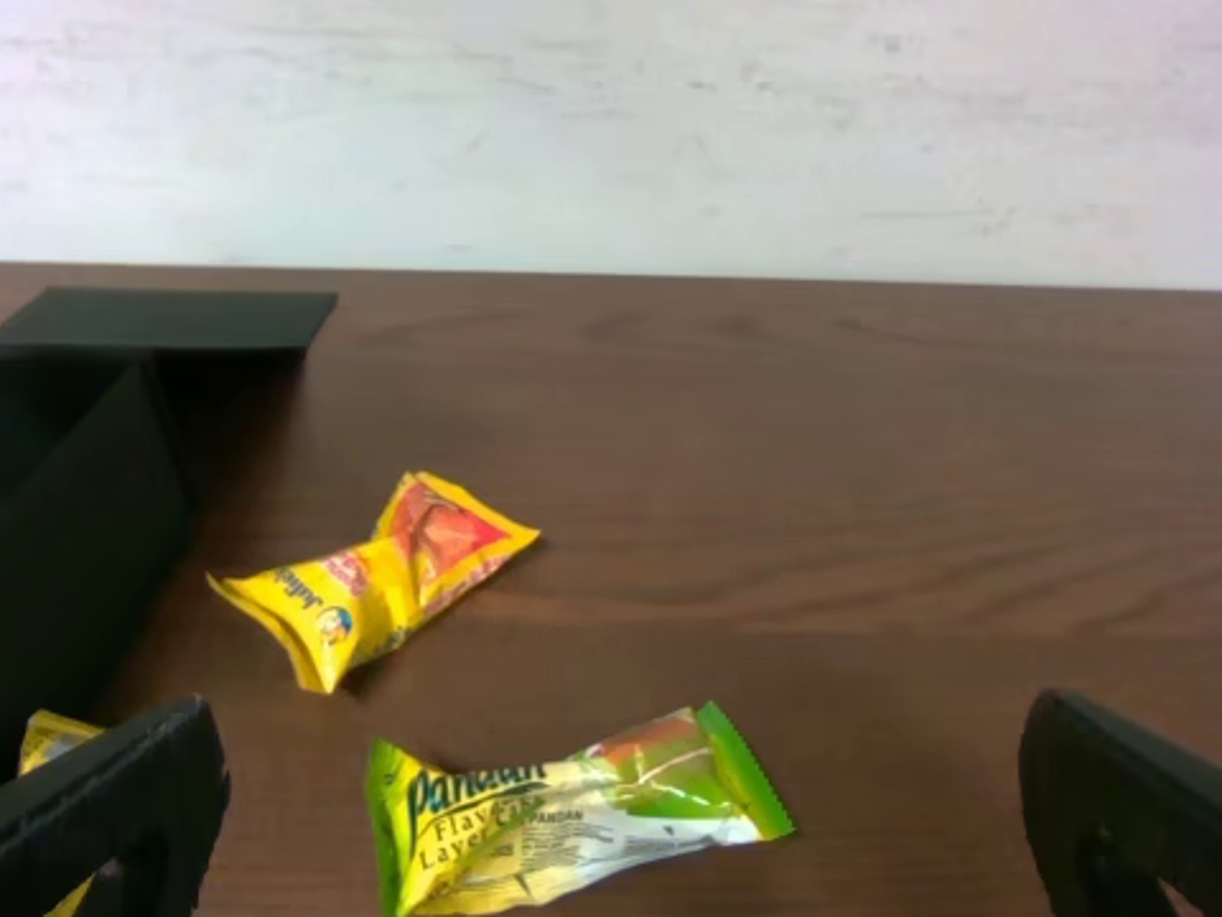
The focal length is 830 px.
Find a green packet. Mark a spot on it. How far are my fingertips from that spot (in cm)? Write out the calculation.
Where the fingertips would meet: pixel (606, 758), depth ~ 9.5 cm
Green packet: pixel (505, 836), depth ~ 23.1 cm
Forward = object depth - fingertip depth = 23.1 - 9.5 = 13.6 cm
Right of the fingertips ~ -2.9 cm
Down from the fingertips ~ 7.2 cm
Straight-line distance = sqrt(forward**2 + right**2 + down**2) = sqrt(13.6**2 + (-2.9)**2 + 7.2**2) = 15.7 cm
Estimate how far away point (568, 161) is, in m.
0.575
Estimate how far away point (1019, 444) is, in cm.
43.9
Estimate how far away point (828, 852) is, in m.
0.253
